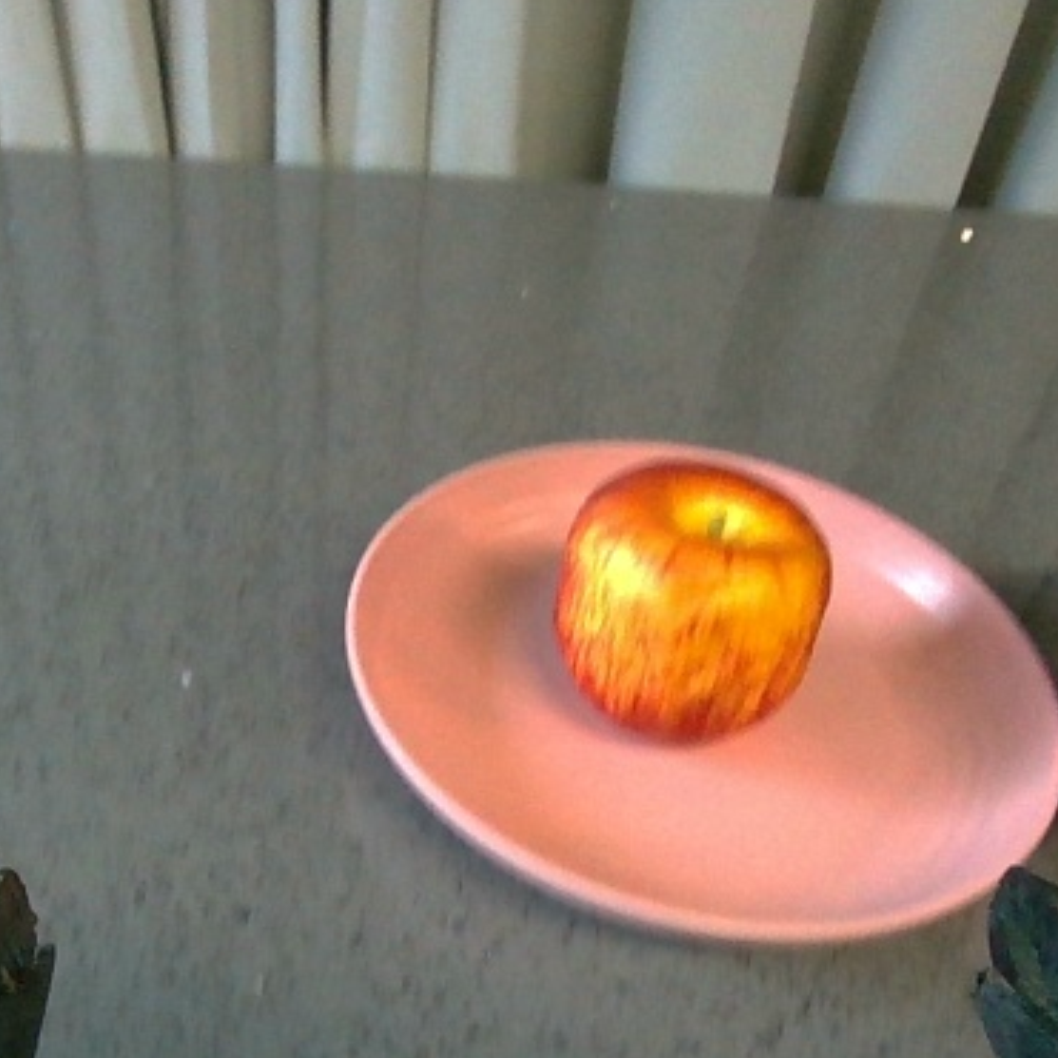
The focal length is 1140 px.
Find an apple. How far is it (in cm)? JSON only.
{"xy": [691, 594], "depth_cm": 27.2}
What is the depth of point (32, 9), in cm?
59.3
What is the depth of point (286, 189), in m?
0.627
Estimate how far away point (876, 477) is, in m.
0.438
